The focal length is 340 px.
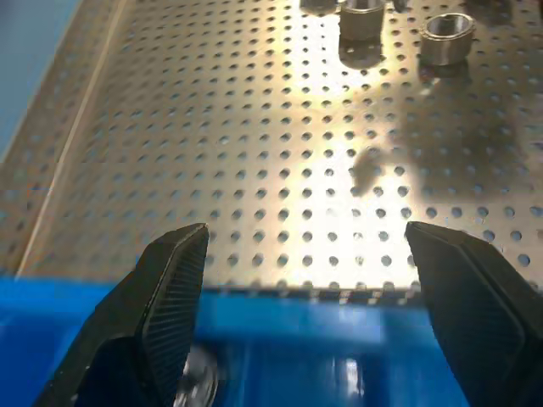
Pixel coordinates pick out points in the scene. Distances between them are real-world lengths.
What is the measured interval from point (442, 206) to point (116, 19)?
0.339m

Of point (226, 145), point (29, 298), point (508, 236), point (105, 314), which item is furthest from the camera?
point (226, 145)

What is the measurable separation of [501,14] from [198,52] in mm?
258

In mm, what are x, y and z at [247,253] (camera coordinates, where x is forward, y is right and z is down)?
(206, -15, 28)

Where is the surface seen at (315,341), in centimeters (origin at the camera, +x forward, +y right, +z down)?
(12.3, 1.6, 5.0)

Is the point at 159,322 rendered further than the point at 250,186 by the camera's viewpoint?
No

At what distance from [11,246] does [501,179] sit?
31.9 cm

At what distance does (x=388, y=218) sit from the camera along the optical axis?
20.6 centimetres

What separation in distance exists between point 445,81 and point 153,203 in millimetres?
233

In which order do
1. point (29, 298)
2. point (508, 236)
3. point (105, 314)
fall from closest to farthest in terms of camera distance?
point (105, 314), point (29, 298), point (508, 236)

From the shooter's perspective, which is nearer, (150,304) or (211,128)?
(150,304)

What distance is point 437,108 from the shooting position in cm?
23.8

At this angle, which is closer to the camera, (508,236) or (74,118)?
(508,236)

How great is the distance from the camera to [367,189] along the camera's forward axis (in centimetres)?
21.7

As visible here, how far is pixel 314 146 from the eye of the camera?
236mm

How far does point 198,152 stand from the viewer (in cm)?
24.7

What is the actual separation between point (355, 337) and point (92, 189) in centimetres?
21.5

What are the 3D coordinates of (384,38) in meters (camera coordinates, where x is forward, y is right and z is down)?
(0.277, 0.095, -0.143)

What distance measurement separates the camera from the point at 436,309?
0.085 m

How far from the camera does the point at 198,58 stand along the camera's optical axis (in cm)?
29.0

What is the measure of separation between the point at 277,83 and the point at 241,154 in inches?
2.79

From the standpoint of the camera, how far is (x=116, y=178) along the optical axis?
0.246 metres

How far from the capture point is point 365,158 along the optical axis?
0.228m
